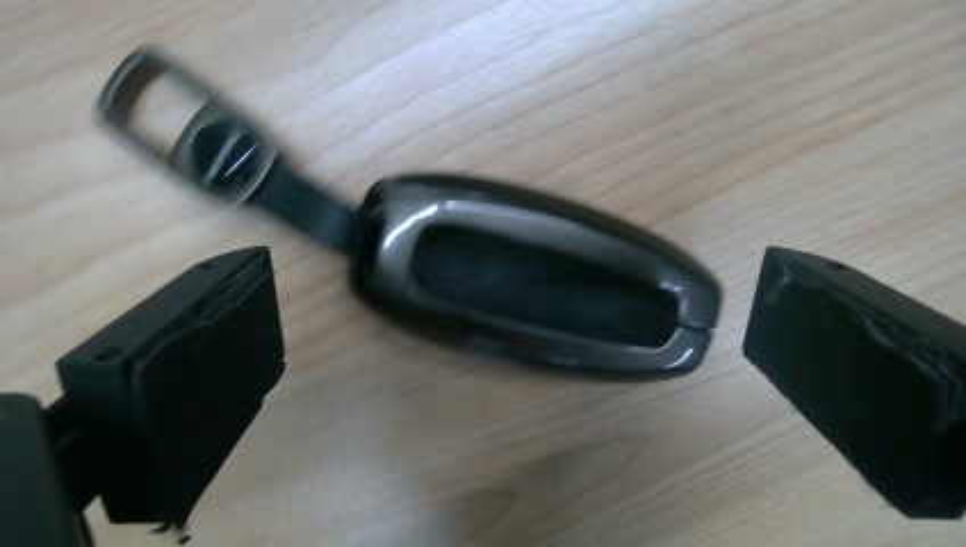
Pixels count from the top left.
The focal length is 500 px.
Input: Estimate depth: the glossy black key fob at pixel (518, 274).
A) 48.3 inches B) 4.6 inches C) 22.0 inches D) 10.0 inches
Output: B
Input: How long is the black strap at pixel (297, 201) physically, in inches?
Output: 0.9 inches
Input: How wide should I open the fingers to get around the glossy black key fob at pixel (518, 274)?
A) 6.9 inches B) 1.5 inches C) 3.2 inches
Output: B
